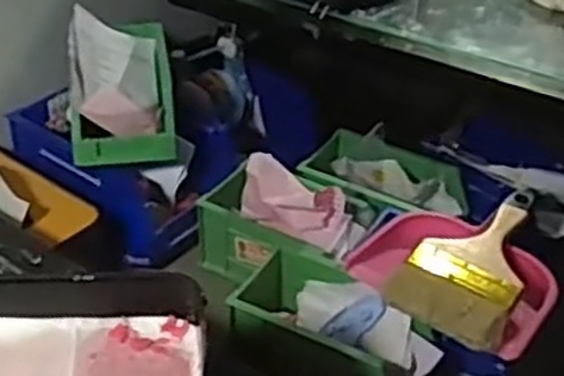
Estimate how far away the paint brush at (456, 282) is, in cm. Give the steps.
Edges: (519, 192), (443, 334)
True size parallel to the image plane ≈ 14.7 cm
Size in the image = √((519 − 443)² + (334 − 192)²) = 161 px
Focal length ≈ 870 px
Depth = focal length × true size ÷ size in the image = 870 × 14.7 ÷ 161 = 79.4 cm
